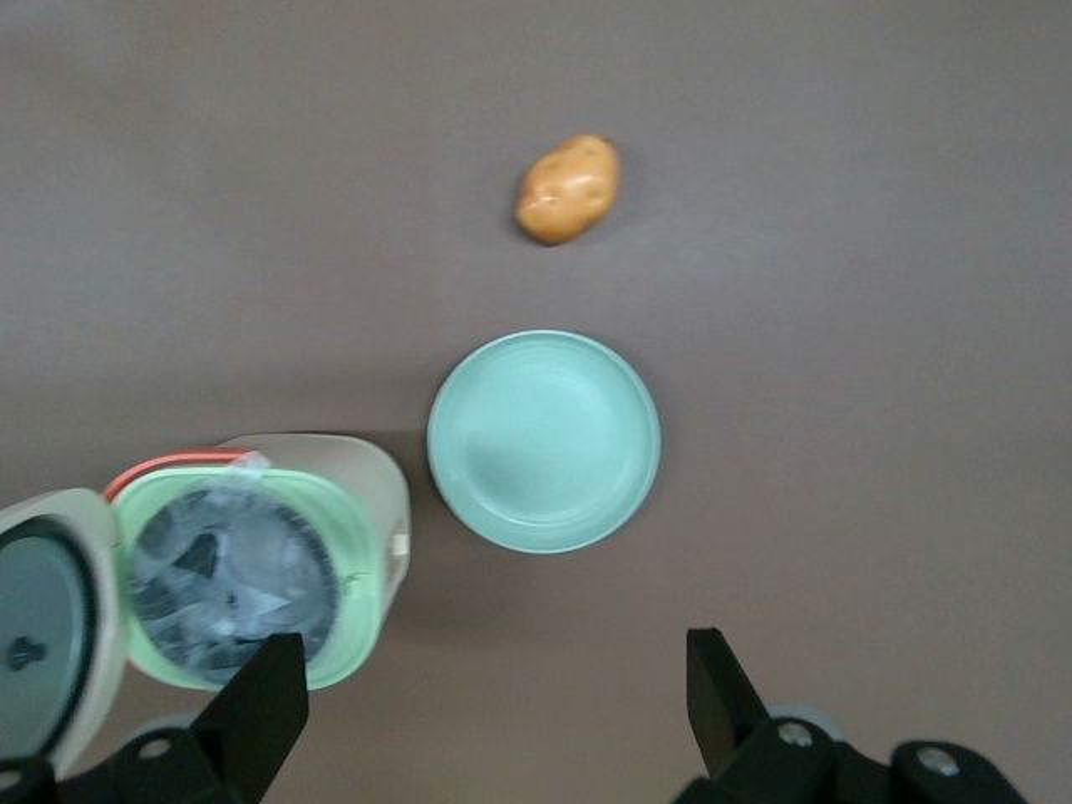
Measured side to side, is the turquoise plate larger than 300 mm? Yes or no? No
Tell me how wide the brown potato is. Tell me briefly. The brown potato is approximately 91 mm in width.
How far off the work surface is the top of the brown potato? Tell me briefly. The top of the brown potato is 55 mm above the work surface.
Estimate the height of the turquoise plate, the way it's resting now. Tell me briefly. As it sits, the turquoise plate is 18 mm tall.
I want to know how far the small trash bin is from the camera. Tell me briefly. The small trash bin lies at roughly 412 mm from the camera.
